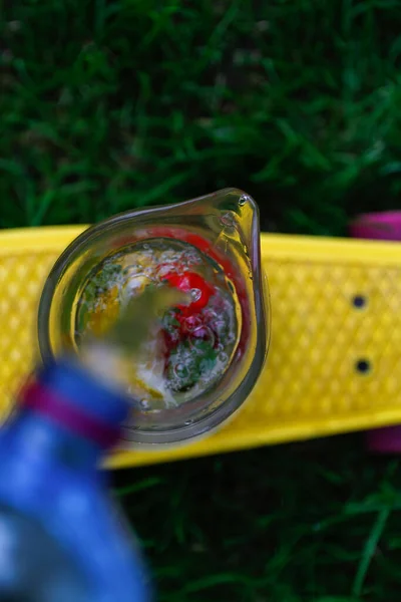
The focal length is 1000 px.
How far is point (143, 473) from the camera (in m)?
0.538
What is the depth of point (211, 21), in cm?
57.2
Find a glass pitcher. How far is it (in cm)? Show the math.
Position in the image: (190, 329)
Opposite edges: (146, 209), (201, 433)
Size in the image = √((201 − 146)² + (433 − 209)²) = 231 px
Physical size ≈ 10.1 cm
Depth = focal length × physical size / size in the image = 1000 × 10.1 / 231 = 43.7 cm
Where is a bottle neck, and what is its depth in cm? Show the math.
Position in the image: (51, 441)
Opposite edges: (7, 424), (99, 462)
Size in the image = √((99 − 7)² + (462 − 424)²) = 100 px
Physical size ≈ 3.6 cm
Depth = focal length × physical size / size in the image = 1000 × 3.6 / 100 = 36.0 cm
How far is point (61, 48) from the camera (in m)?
0.570
